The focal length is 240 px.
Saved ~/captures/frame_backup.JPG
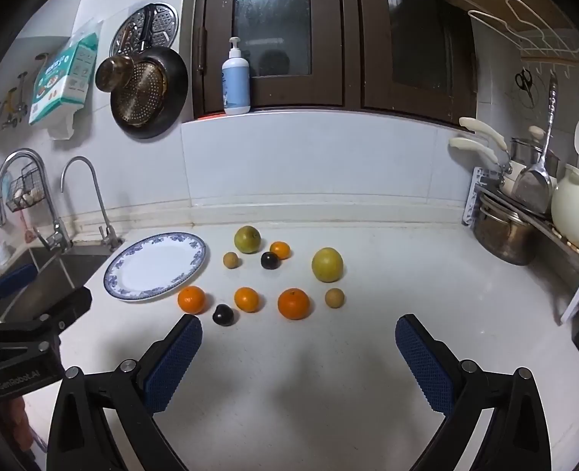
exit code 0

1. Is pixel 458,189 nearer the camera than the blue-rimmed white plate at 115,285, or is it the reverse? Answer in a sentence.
Of the two, pixel 458,189 and the blue-rimmed white plate at 115,285, the one nearest the camera is the blue-rimmed white plate at 115,285.
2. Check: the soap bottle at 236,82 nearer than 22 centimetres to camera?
no
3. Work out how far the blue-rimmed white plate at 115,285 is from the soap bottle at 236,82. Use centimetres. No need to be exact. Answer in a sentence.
The vector from the blue-rimmed white plate at 115,285 to the soap bottle at 236,82 has a length of 46 centimetres.
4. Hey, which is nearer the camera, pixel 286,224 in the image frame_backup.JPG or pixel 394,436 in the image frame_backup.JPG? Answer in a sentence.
When pixel 286,224 in the image frame_backup.JPG and pixel 394,436 in the image frame_backup.JPG are compared by distance to the camera, the closer is pixel 394,436 in the image frame_backup.JPG.
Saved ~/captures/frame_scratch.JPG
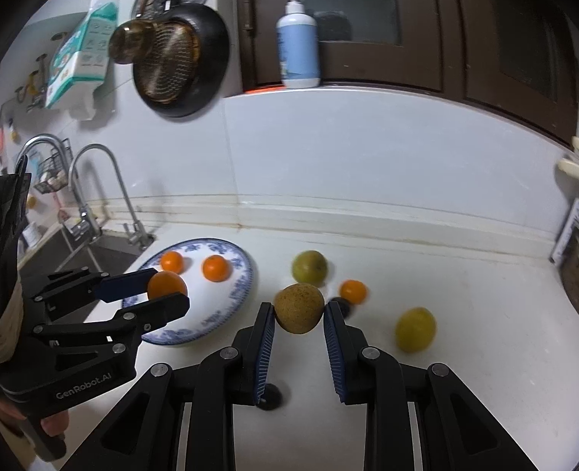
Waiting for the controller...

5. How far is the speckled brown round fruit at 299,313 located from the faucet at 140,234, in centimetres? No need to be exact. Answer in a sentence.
The Euclidean distance from the speckled brown round fruit at 299,313 to the faucet at 140,234 measures 47 centimetres.
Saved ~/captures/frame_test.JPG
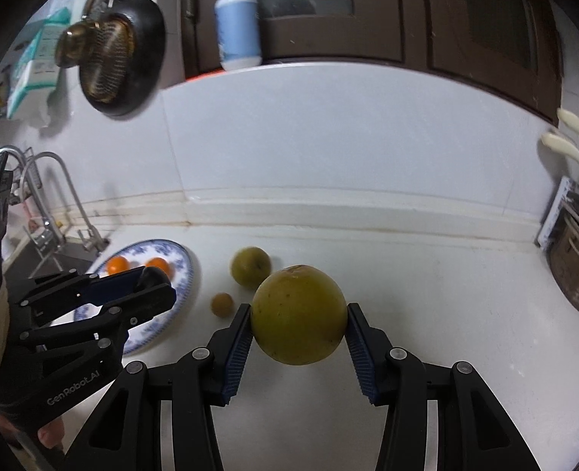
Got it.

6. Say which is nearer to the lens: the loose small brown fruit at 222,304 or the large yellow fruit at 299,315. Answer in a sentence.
Of the loose small brown fruit at 222,304 and the large yellow fruit at 299,315, the one in front from the camera's view is the large yellow fruit.
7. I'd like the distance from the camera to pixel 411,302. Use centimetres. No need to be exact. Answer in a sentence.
Pixel 411,302 has a depth from the camera of 24 centimetres.
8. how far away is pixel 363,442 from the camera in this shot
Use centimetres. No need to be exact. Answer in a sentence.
The estimated depth of pixel 363,442 from the camera is 13 centimetres.
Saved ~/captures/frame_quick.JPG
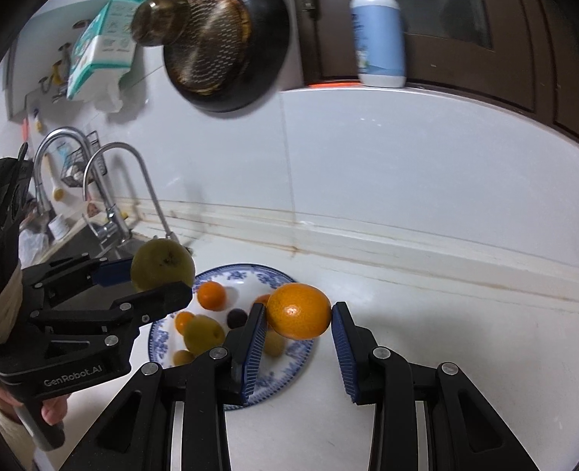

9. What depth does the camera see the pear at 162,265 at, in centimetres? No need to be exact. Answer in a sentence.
Along the camera's viewing axis, the pear at 162,265 is 14 centimetres out.
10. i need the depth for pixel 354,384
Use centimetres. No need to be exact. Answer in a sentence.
Pixel 354,384 sits 7 centimetres from the camera.
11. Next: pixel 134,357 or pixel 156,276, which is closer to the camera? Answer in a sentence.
Of pixel 134,357 and pixel 156,276, the shallower in depth is pixel 156,276.
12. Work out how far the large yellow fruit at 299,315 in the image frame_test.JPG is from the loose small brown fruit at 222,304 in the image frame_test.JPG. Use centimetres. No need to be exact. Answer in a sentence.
The vector from the large yellow fruit at 299,315 in the image frame_test.JPG to the loose small brown fruit at 222,304 in the image frame_test.JPG has a length of 17 centimetres.
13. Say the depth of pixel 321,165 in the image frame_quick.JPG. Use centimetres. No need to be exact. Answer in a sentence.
Pixel 321,165 in the image frame_quick.JPG appears at a camera distance of 31 centimetres.
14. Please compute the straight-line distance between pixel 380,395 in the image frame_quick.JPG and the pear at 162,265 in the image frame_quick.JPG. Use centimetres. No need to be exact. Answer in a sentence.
The real-world distance between pixel 380,395 in the image frame_quick.JPG and the pear at 162,265 in the image frame_quick.JPG is approximately 14 centimetres.
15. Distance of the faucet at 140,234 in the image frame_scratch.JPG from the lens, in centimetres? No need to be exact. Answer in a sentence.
The distance between the lens and the faucet at 140,234 in the image frame_scratch.JPG is 44 centimetres.
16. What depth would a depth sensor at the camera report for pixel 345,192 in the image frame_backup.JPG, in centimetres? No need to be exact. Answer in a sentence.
Pixel 345,192 in the image frame_backup.JPG sits 52 centimetres from the camera.
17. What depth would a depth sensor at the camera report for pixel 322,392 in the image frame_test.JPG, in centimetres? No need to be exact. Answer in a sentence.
The range from the camera to pixel 322,392 in the image frame_test.JPG is 17 centimetres.
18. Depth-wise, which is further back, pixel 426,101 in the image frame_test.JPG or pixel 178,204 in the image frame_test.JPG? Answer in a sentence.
Depth comparison of pixel 426,101 in the image frame_test.JPG and pixel 178,204 in the image frame_test.JPG: the farther is pixel 178,204 in the image frame_test.JPG.
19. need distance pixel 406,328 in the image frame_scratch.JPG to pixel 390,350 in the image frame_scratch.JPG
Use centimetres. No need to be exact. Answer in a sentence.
Pixel 390,350 in the image frame_scratch.JPG lies at a distance from pixel 406,328 in the image frame_scratch.JPG of about 4 centimetres.
